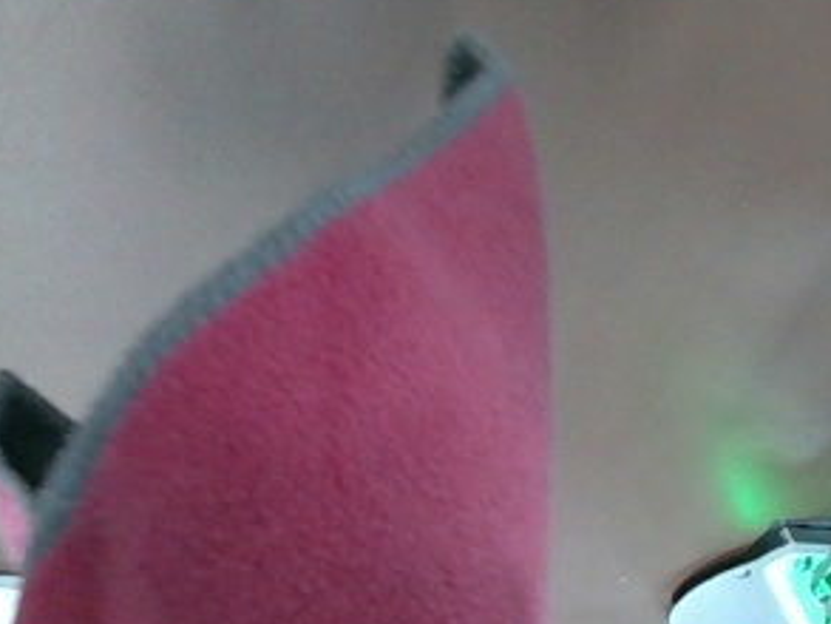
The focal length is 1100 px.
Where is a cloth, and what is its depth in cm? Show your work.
Pixel: (338, 540)
Edge pixels: (38, 487), (548, 487)
Apparent size = 548 - 38 = 510 px
Actual size ≈ 8.1 cm
Depth = focal length × actual size / apparent size = 1100 × 8.1 / 510 = 17.5 cm
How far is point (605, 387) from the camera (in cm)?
65.9
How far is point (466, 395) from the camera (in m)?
0.180
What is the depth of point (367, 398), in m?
0.174
